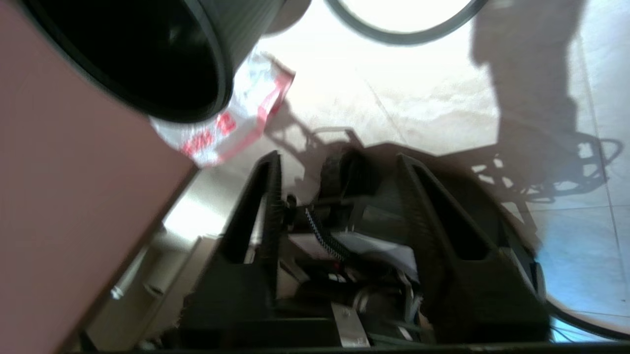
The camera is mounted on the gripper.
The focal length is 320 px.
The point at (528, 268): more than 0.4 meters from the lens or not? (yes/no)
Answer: Yes.
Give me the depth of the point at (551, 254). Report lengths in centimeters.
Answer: The camera sees the point at (551, 254) at a depth of 80.5 centimeters.
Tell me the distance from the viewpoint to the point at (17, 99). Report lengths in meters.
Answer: The camera sees the point at (17, 99) at a depth of 0.690 meters.
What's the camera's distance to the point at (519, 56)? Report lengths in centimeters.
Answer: In camera coordinates, the point at (519, 56) has a depth of 46.6 centimeters.
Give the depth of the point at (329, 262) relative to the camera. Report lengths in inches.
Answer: Looking through the camera, the point at (329, 262) is about 26.3 inches away.
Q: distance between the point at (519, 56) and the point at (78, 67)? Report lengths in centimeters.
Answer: The 3D distance between the point at (519, 56) and the point at (78, 67) comes to 61.2 centimeters.
